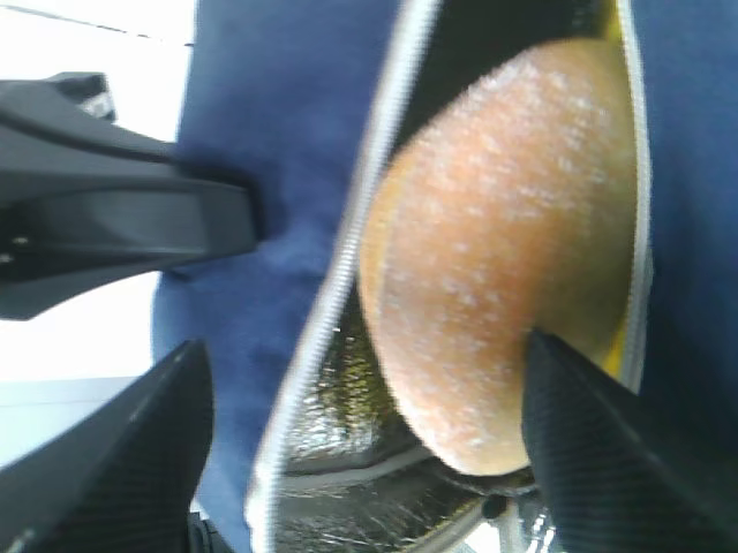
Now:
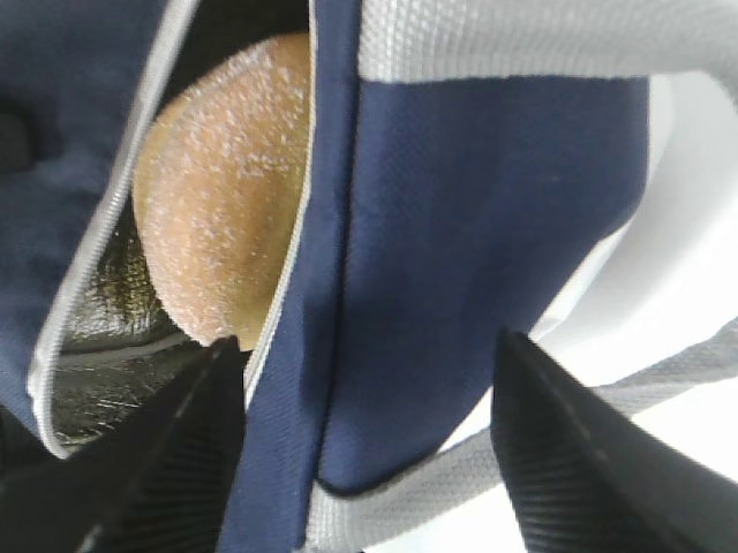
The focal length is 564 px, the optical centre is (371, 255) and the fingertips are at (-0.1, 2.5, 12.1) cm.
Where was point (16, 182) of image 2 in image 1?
[239, 265]
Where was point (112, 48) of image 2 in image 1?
[338, 94]
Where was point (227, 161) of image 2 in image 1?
[491, 200]
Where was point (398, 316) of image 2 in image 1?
out of view
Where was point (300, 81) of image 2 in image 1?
[579, 86]
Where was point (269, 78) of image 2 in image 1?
[535, 88]
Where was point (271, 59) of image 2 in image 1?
[533, 66]
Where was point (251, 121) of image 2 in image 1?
[519, 143]
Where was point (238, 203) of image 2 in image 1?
[508, 256]
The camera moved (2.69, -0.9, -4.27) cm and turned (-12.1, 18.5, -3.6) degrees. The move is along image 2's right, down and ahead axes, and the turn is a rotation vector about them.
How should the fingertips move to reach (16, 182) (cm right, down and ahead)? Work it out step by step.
Same point in image 1: (239, 265)
Lens distortion: small
With the camera's turn undone = (239, 265) rotated by (12.1, -18.5, 3.6) degrees = (20, 120)
Parallax in y = 120 − 182 = -62 px
Pixels from centre = 120 − 255 = -135 px
Depth = (focal length × move down − pixels from centre × move ahead) / parallax = (564 × (-0.9) − (-135) × (-4.27)) / (-62) = (-507.6 − 576.45) / (-62) = -1084.05 / (-62) = 17.5 cm
Right of the camera ≈ -10.9 cm
Down from the camera ≈ -2.2 cm
Offset = (right, down, depth) − fingertips = (-10.9, -2.2, 17.5) − (-0.1, 2.5, 12.1) = (-10.8, -4.7, 5.4) cm
Would the fingertips close on that exact spot? no
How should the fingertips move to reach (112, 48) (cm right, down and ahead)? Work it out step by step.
Same point in image 1: (338, 94)
Lens distortion: small
With the camera's turn undone = (338, 94) rotated by (12.1, -18.5, 3.6) degrees = (148, -73)
Parallax in y = -73 − 48 = -121 px
Pixels from centre = -73 − 255 = -328 px
Depth = (focal length × move down − pixels from centre × move ahead) / parallax = (564 × (-0.9) − (-328) × (-4.27)) / (-121) = (-507.6 − 1400.56) / (-121) = -1908.16 / (-121) = 15.8 cm
Right of the camera = (x − centre x) × depth / focal length = (112 − 371) × 15.8 / 564 = -7.3 cm
Down from the camera = (y − centre y) × depth / focal length = (48 − 255) × 15.8 / 564 = -5.8 cm
Offset = (right, down, depth) − fingertips = (-7.3, -5.8, 15.8) − (-0.1, 2.5, 12.1) = (-7.2, -8.3, 3.7) cm
Would the fingertips close on that exact spot? no
